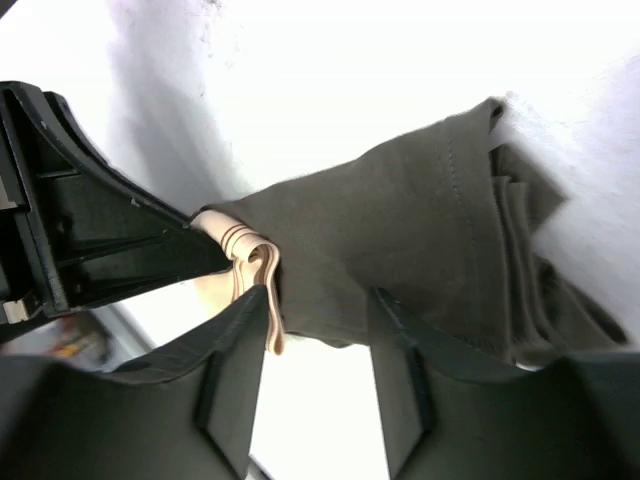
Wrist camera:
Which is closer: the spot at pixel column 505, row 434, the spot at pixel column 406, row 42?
The spot at pixel column 505, row 434.
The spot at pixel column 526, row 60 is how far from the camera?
11.9 cm.
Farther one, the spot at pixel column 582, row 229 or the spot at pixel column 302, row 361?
The spot at pixel column 302, row 361.
